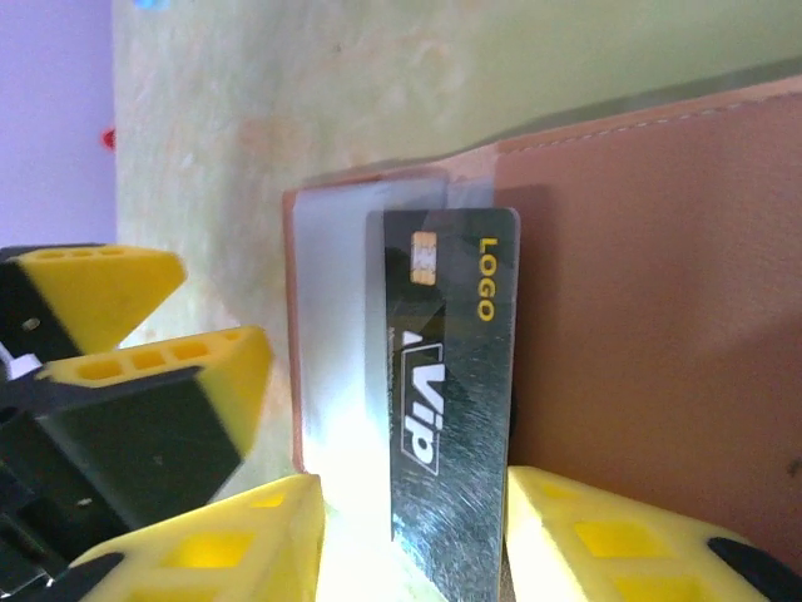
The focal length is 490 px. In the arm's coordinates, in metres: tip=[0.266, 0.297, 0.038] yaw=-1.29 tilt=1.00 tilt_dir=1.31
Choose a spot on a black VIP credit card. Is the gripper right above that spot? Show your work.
Black VIP credit card: at (453, 389)
Where the gripper would land: (456, 480)
Error right in the picture: about 0.001 m
Error up in the picture: about 0.018 m
Picture right, in the arm's axes = (cos(yaw), sin(yaw)) = (cos(-1.29), sin(-1.29)) = (0.277, -0.961)
Picture up, in the arm's axes = (-sin(yaw), cos(yaw)) = (0.961, 0.277)
Move = error right * picture right + error up * picture up = 0.001 * (0.277, -0.961) + 0.018 * (0.961, 0.277) = (0.018, 0.004) m
Goal = tip + move = (0.266, 0.297) + (0.018, 0.004) = (0.284, 0.301) m
Length of the move = sqrt(0.018^2 + 0.004^2) = 0.018 m
Lined up (within 0.02 m)? 0.018 < 0.02, so yes
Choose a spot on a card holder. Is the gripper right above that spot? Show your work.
Card holder: at (650, 276)
Where the gripper would land: (456, 480)
Error right in the picture: about 0.033 m
Error up in the picture: about 0.039 m
Picture right, in the arm's axes = (cos(yaw), sin(yaw)) = (cos(-1.29), sin(-1.29)) = (0.277, -0.961)
Picture up, in the arm's axes = (-sin(yaw), cos(yaw)) = (0.961, 0.277)
Move = error right * picture right + error up * picture up = 0.033 * (0.277, -0.961) + 0.039 * (0.961, 0.277) = (0.047, -0.021) m
Goal = tip + move = (0.266, 0.297) + (0.047, -0.021) = (0.313, 0.276) m
Length of the move = sqrt(0.047^2 + (-0.021)^2) = 0.051 m
Lined up (within 0.02 m)? 0.051 >= 0.02, so no
